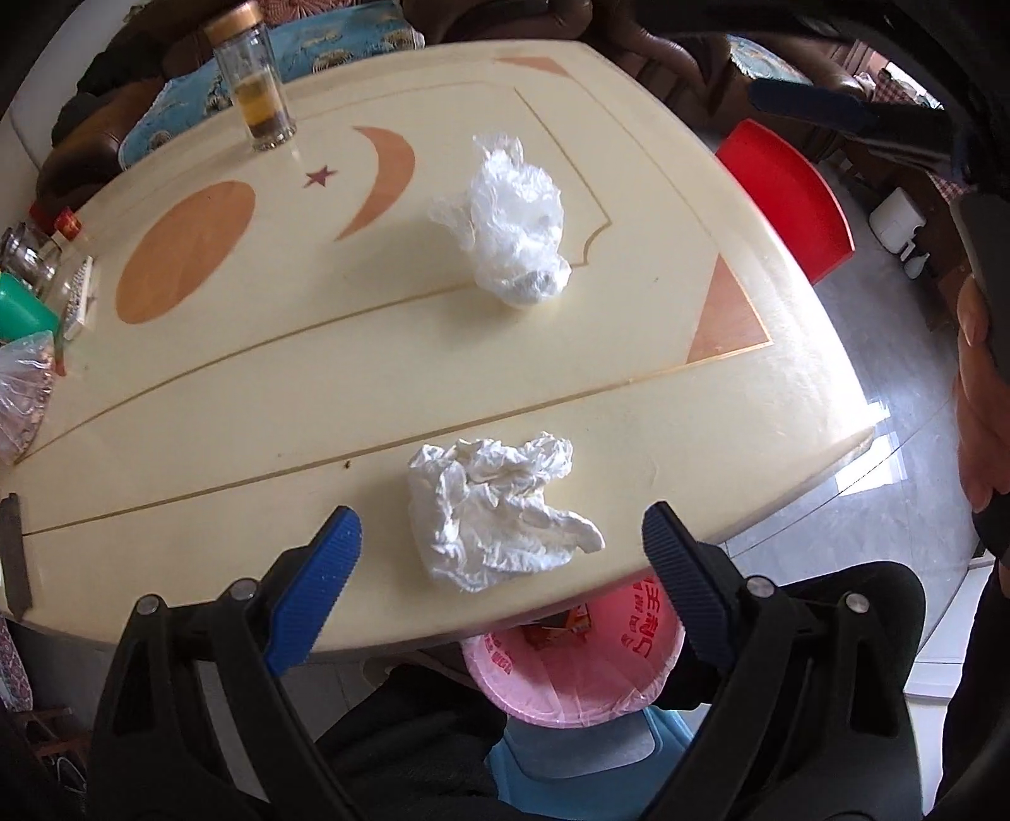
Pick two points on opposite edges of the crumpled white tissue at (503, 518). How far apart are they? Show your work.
Actual span ≈ 7.3 cm
Opposite edges: (479, 439), (520, 575)
Apparent span = √((520 - 479)² + (575 - 439)²) = 142 px
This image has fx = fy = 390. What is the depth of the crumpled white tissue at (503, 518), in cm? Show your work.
Depth = focal length × actual span / apparent span = 390 × 7.3 / 142 = 20.0 cm
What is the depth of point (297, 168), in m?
0.31
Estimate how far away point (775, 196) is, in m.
0.42
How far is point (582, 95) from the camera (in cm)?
38.5
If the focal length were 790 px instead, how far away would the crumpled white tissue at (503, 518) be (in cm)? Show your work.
Depth = focal length × actual span / apparent span = 790 × 7.3 / 142 = 40.6 cm
